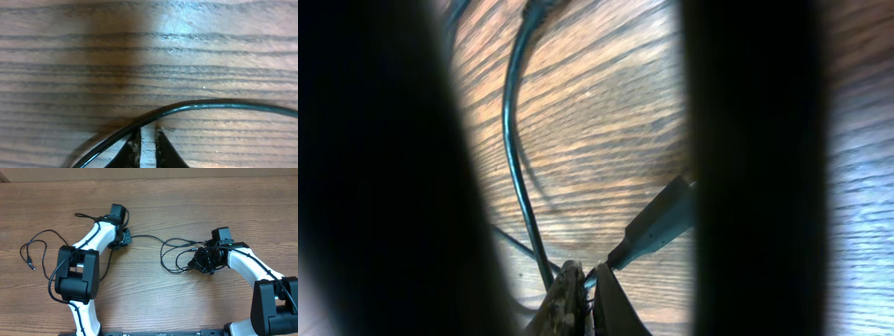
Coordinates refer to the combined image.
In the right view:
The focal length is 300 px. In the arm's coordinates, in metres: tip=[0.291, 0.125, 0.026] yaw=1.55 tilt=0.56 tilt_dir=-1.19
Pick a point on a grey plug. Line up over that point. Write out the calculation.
Grey plug: pixel (660, 224)
Spot straight below the gripper: (639, 206)
Gap right in the image ≈ 0.011 m
Gap up in the image ≈ 0.000 m
Image right, in the arm's axes = (cos(yaw), sin(yaw)) = (cos(1.55), sin(1.55)) = (0.021, 1.000)
Image up, in the arm's axes = (-sin(yaw), cos(yaw)) = (-1.000, 0.021)
Move = gap right * image right + gap up * image up = 0.011 * (0.021, 1.000) + 0.000 * (-1.000, 0.021) = (0.000, 0.011) m
New position = tip + move = (0.291, 0.125) + (0.000, 0.011) = (0.291, 0.136) m
Length of the move = sqrt(0.000^2 + 0.011^2) = 0.011 m
Lined up to begin with (within 0.02 m)? 0.011 < 0.02, so yes
